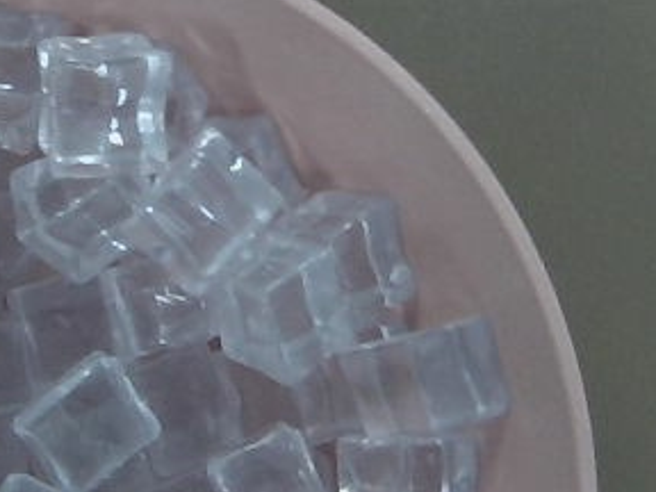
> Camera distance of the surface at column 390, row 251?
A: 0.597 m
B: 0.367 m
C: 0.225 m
C
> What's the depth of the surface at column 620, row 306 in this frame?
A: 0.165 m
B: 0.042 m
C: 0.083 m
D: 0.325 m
D
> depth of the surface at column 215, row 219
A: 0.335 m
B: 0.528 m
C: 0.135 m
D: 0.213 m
D
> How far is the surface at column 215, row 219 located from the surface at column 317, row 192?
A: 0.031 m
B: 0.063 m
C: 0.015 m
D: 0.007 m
A
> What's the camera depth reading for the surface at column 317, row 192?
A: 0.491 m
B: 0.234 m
B
